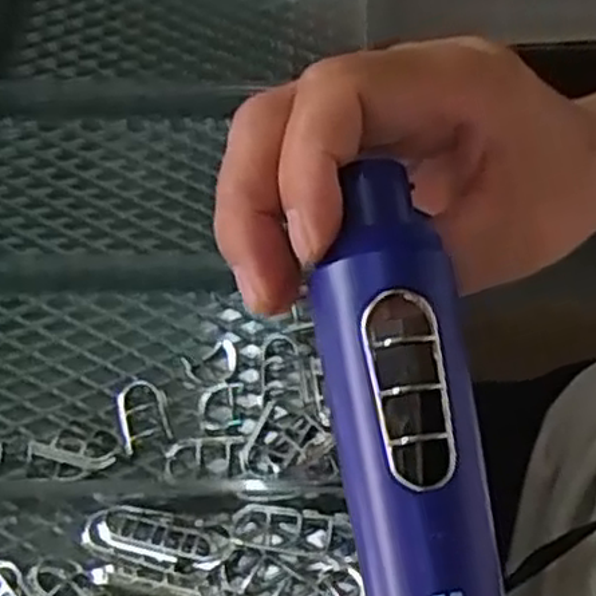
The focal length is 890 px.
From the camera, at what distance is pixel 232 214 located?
0.240 m

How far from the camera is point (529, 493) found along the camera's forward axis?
496mm

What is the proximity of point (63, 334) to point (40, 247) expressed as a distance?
0.165 ft

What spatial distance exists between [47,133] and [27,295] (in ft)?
0.316

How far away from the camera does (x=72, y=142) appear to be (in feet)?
1.554

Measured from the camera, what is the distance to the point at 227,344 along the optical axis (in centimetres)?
40.6

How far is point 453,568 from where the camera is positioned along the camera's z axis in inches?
8.22

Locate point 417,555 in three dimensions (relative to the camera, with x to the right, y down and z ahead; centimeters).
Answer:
(2.9, 6.2, 21.1)

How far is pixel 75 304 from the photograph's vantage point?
42.4 centimetres

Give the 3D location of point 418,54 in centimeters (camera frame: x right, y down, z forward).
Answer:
(3.2, -6.5, 23.8)

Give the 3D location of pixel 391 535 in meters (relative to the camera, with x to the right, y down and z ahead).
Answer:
(0.023, 0.059, 0.217)

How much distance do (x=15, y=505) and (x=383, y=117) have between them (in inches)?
9.27

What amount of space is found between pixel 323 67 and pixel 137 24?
312 millimetres

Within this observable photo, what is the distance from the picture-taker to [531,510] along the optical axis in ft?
1.594

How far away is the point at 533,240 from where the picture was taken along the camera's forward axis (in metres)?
0.262

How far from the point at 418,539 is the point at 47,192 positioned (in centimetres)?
31.1

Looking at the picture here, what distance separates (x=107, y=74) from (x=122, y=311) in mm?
148

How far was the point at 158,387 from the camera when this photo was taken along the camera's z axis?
1.325ft
